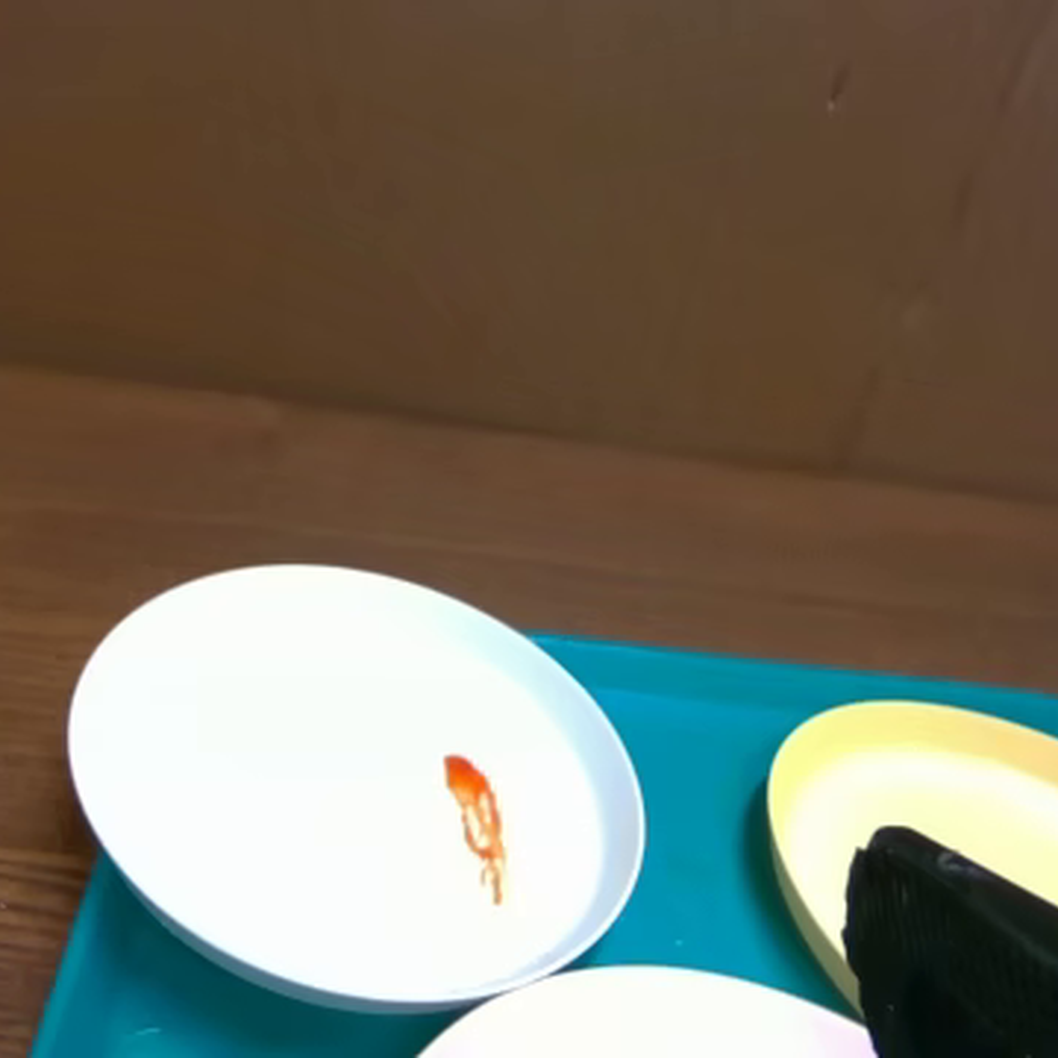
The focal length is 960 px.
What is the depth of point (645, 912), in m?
0.300
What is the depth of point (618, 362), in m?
0.605
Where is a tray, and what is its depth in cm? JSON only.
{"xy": [700, 706], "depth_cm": 39.2}
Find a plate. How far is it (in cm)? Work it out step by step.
Position in the image: (357, 780)
Opposite edges: (77, 789), (636, 789)
Size in the image = 636 - 77 = 559 px
Actual size ≈ 17.9 cm
Distance = focal length * actual size / size in the image = 960 * 17.9 / 559 = 30.7 cm
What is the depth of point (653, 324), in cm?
59.1
